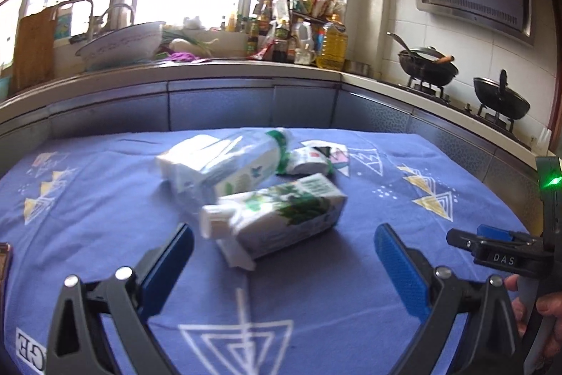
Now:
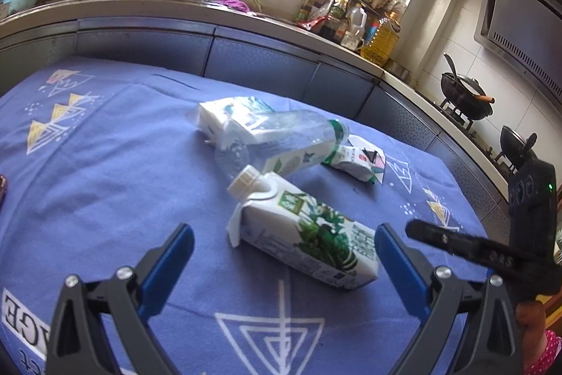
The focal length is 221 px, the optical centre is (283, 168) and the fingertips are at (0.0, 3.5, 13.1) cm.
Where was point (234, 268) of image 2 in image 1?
[194, 283]
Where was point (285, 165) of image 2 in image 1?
[236, 186]
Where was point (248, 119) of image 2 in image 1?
[193, 157]
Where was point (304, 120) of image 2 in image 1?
[242, 140]
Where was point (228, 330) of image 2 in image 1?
[191, 339]
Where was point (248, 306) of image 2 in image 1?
[208, 315]
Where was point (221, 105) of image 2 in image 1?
[172, 152]
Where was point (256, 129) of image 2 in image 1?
[200, 164]
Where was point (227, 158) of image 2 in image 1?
[187, 198]
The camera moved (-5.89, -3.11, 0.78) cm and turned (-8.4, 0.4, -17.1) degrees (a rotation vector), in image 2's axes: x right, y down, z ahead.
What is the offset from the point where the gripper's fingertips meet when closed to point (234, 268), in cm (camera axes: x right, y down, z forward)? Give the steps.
In image 1: (194, 283)
Lens distortion: too large to triangulate
Depth by eye ≈ 15.4 cm
Right of the camera ≈ -3.7 cm
Down from the camera ≈ 7.7 cm
From the fingertips = (right, down, depth) − fingertips = (-3.7, 7.7, 15.4) − (0.0, 3.5, 13.1) = (-3.7, 4.2, 2.3) cm
Would closing now pinch that exact spot? no
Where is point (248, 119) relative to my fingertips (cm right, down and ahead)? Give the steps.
In image 1: (193, 157)
Lens distortion: too large to triangulate
Depth by eye ≈ 19.7 cm
Right of the camera = (x − centre x) × depth / focal length = (248 − 283) × 19.7 / 221 = -3.1 cm
Down from the camera = (y − centre y) × depth / focal length = (119 − 168) × 19.7 / 221 = -4.4 cm
From the fingertips = (right, down, depth) − fingertips = (-3.1, -4.4, 19.7) − (0.0, 3.5, 13.1) = (-3.1, -7.9, 6.6) cm
Would closing now pinch that exact spot? no
